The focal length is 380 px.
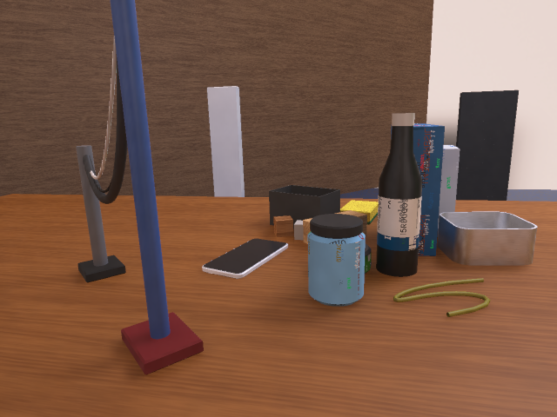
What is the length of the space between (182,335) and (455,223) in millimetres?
515

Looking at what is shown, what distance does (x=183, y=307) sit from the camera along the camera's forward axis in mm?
482

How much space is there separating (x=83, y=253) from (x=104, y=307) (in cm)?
25.1

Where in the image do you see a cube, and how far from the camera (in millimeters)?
[283,226], 751 millimeters

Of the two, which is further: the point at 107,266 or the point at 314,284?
the point at 107,266

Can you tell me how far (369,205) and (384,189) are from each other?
33.7 cm

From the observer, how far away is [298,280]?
554 millimetres

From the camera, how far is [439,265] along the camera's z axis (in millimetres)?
592

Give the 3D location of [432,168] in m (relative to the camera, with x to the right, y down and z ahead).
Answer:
(0.240, -0.062, 0.598)

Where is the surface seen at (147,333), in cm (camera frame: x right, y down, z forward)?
(-13.7, 13.1, 40.0)

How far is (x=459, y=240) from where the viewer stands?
590 mm

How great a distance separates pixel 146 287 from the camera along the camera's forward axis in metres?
0.377

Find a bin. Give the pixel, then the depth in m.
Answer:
[486, 240], 0.577 m

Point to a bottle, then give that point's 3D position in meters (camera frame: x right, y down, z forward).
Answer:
(399, 203), at (0.168, -0.007, 0.530)

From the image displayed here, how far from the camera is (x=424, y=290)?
51.0 centimetres

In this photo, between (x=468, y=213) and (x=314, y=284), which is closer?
(x=314, y=284)

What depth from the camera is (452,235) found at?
0.603 metres

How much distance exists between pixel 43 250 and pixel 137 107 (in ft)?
1.717

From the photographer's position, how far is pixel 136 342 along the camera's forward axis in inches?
15.09

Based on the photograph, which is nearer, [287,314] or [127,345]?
[127,345]
